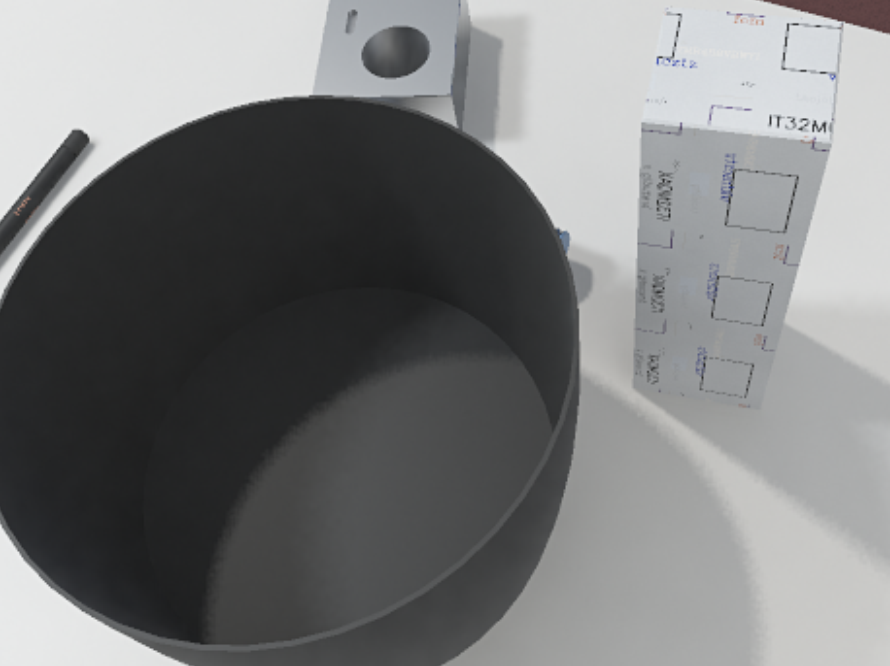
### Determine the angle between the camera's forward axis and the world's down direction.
29 degrees

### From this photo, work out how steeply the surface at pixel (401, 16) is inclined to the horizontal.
2 degrees

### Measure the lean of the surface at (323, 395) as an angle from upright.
90 degrees

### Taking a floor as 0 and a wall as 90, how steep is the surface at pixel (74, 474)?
84 degrees

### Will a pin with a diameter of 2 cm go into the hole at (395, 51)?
yes

